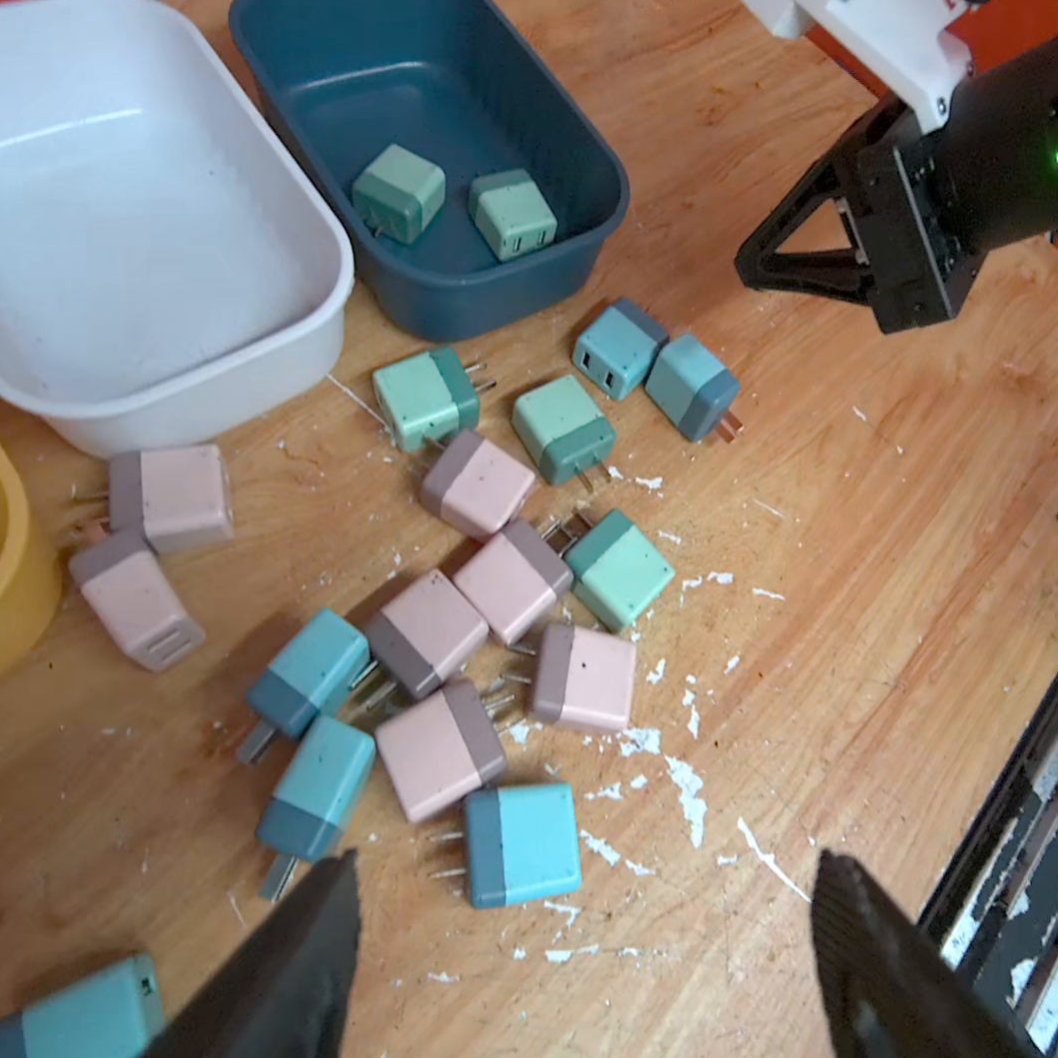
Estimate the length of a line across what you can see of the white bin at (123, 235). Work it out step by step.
Physical span ≈ 25.0 cm
Edge pixels: (5, 5), (225, 430)
Span in pixels = sqrt((225 - 5)^2 + (430 - 5)^2) = 479 px
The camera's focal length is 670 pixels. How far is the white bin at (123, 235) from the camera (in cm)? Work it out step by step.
Depth = focal length * physical span / span in pixels = 670 * 25.0 / 479 = 35.0 cm
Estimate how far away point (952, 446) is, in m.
0.452
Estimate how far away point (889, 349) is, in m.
0.477
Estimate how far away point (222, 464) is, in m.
0.321
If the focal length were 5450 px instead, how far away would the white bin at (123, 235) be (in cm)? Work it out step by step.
Depth = focal length * physical span / span in pixels = 5450 * 25.0 / 479 = 284.4 cm
